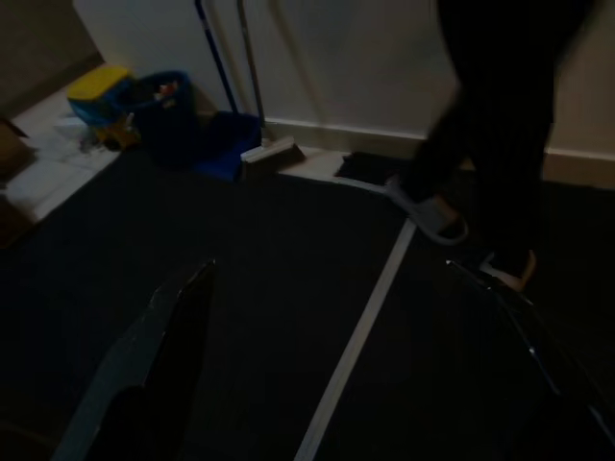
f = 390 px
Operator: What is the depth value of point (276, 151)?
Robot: Approximately 131.0 centimeters.
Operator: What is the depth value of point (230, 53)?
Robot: Approximately 129.2 centimeters.
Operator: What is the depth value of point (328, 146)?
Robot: Approximately 136.8 centimeters.
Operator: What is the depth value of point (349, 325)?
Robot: Approximately 88.0 centimeters.
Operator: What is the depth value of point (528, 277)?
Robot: Approximately 85.6 centimeters.
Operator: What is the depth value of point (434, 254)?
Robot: Approximately 96.2 centimeters.
